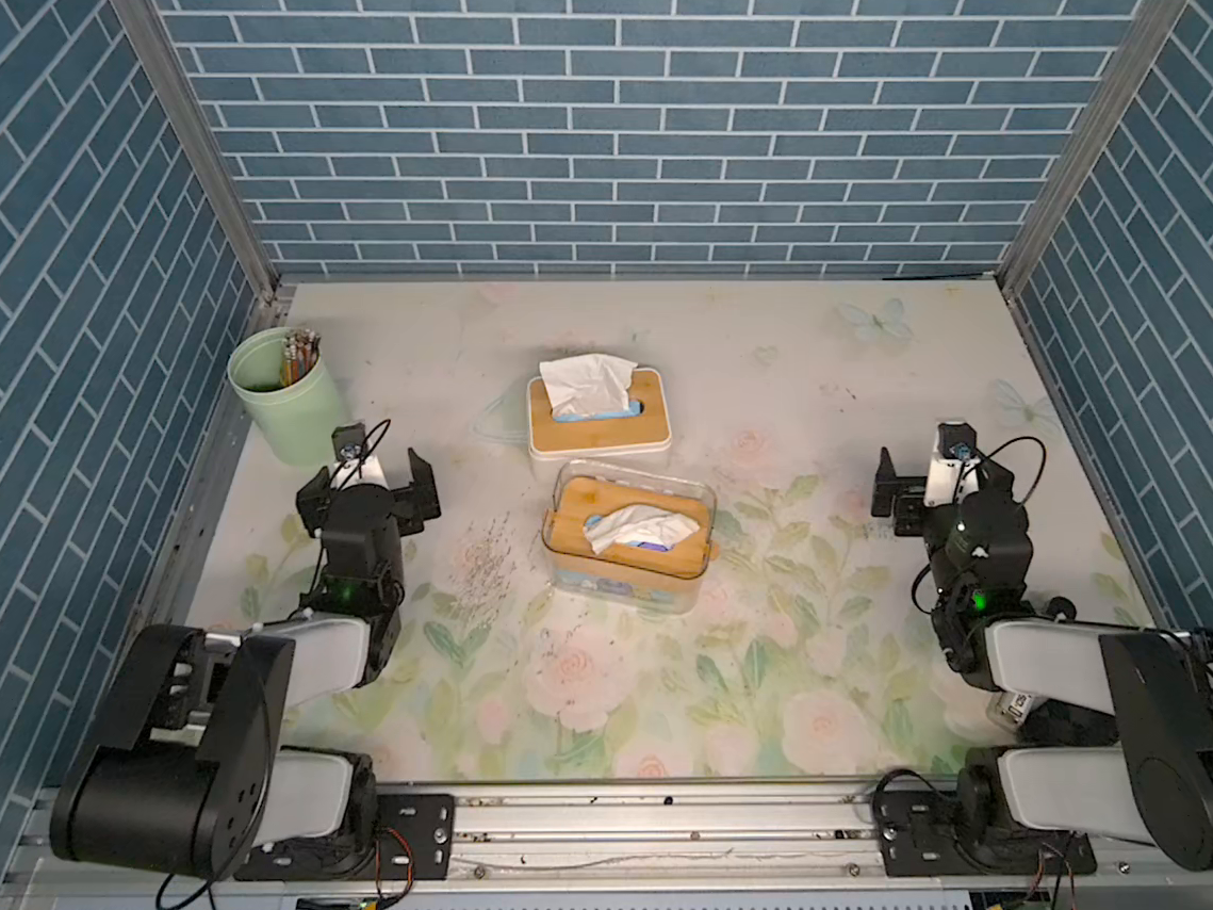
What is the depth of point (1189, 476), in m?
0.895
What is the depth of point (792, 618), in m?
0.895
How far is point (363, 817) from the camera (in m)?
0.669
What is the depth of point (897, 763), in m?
0.796
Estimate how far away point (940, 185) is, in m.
1.140
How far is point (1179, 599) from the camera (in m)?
0.916
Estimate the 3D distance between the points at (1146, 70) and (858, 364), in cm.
50.5
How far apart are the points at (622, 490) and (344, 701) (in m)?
0.372
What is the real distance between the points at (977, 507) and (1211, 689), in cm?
22.9
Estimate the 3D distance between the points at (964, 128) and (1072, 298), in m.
0.298
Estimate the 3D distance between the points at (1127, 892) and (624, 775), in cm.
47.8
